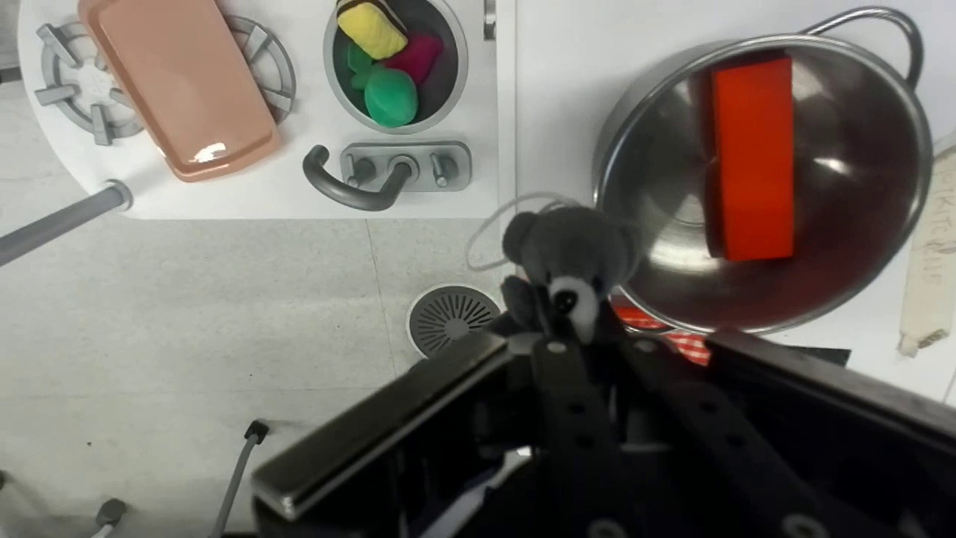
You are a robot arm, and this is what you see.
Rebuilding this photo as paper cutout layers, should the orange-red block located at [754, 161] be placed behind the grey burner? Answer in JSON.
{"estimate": "no"}
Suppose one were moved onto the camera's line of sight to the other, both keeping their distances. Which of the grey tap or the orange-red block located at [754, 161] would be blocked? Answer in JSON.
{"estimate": "the grey tap"}
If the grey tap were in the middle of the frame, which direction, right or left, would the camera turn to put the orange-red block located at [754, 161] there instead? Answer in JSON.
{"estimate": "right"}
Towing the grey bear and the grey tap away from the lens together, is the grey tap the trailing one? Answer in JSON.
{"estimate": "no"}
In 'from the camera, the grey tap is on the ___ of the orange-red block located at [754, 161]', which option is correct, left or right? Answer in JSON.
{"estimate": "left"}
